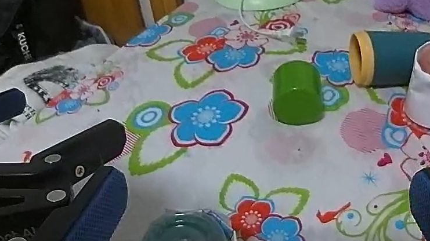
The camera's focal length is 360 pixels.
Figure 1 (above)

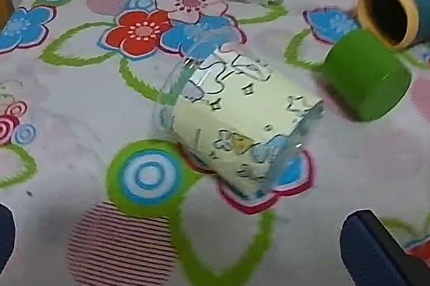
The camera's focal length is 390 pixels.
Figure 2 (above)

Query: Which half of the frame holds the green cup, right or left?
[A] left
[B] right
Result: [B] right
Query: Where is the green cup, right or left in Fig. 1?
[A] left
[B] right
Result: [B] right
